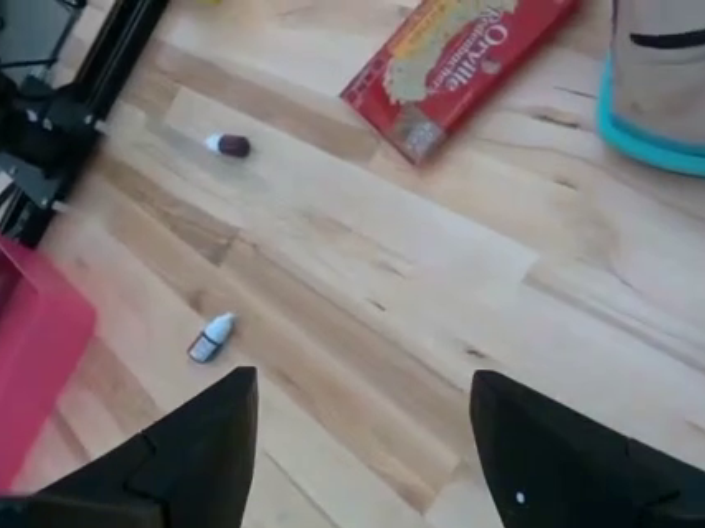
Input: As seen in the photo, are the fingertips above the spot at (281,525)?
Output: yes
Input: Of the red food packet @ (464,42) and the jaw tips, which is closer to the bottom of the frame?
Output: the jaw tips
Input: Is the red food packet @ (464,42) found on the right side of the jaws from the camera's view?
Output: yes
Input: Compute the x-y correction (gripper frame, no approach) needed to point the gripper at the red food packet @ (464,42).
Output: right: 0.092 m / up: 0.093 m
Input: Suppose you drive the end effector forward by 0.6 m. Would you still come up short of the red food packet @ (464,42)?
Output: no
